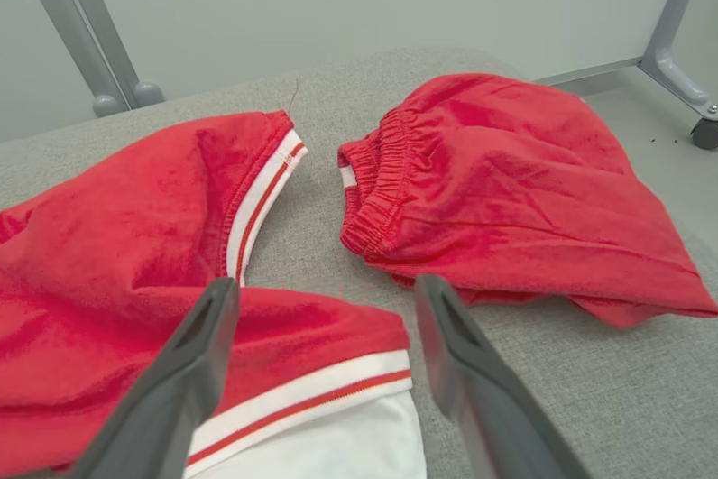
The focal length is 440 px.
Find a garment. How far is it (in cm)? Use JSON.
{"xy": [501, 202], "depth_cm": 20.9}
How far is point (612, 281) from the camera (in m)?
0.193
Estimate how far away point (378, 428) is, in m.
0.182
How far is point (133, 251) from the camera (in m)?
0.212
